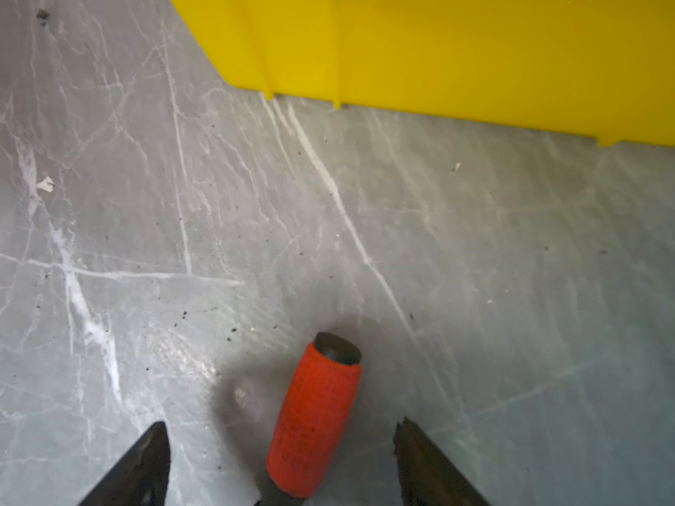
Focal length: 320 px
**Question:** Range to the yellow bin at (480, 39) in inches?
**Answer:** 2.9 inches.

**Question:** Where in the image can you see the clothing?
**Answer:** Not visible.

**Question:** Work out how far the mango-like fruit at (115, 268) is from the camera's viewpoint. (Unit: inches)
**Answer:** Mango-like fruit not found.

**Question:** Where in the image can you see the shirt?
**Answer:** Not visible.

